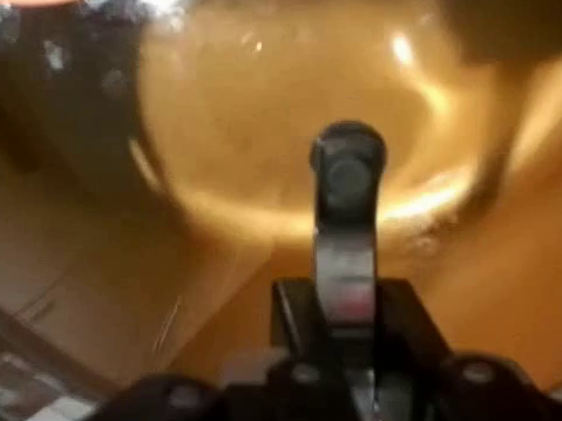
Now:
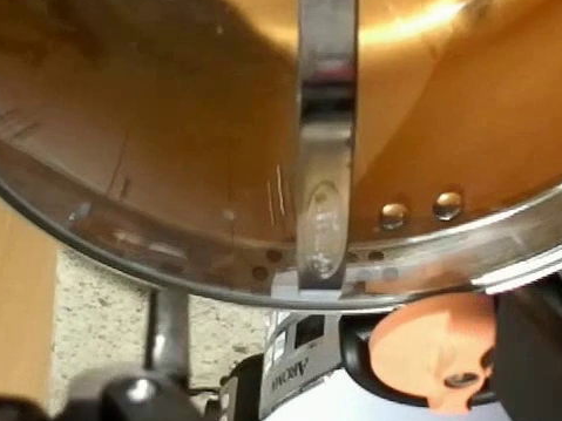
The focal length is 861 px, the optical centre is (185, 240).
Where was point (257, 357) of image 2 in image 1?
out of view
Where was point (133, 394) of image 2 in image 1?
on the gripper
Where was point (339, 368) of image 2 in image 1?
out of view
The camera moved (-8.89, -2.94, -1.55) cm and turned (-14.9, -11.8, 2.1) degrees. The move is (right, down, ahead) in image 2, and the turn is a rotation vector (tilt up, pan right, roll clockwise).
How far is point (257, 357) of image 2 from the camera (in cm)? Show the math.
In image 1: out of view, so can't triangulate
Depth ≈ 78.0 cm
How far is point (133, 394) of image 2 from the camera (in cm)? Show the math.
In image 1: it moves with the camera, so can't triangulate
Depth ≈ 12.1 cm
